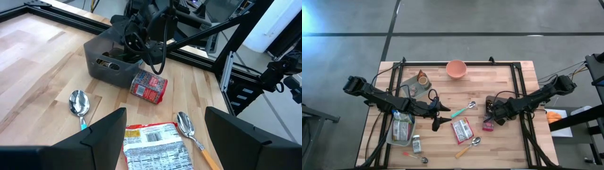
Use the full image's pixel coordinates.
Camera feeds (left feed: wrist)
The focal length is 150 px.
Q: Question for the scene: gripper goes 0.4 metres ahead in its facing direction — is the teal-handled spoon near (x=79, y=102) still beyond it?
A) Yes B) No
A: B
